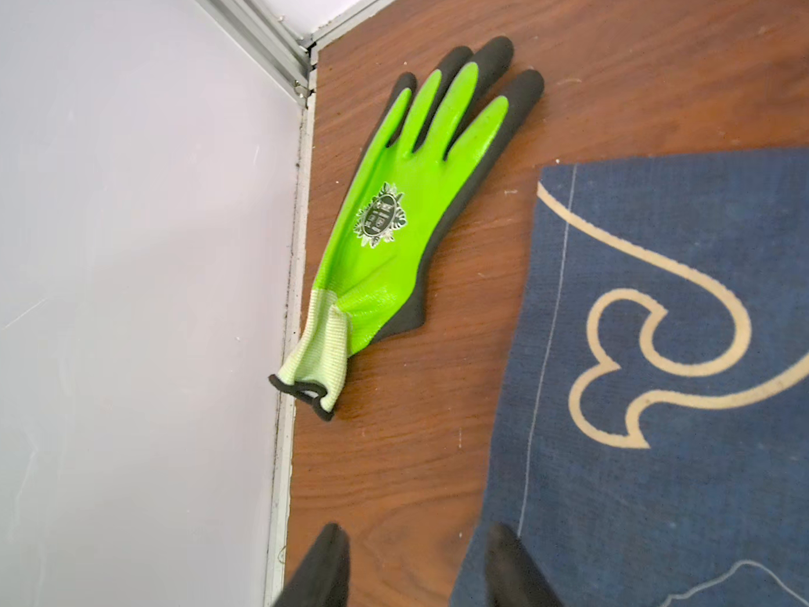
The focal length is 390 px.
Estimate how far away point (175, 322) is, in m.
0.276
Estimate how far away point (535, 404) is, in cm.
18.7
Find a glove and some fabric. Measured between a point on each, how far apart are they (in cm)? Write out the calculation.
Glove: pixel (427, 161), depth ≈ 23.6 cm
Fabric: pixel (733, 481), depth ≈ 14.5 cm
Offset across the image ≈ 17.7 cm
Depth offset = 23.6 − 14.5 = 9.1 cm
Straight-line distance = √(offset across the image² + depth offset²) = √(17.7² + 9.1²) = 19.9 cm
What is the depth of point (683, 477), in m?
0.152
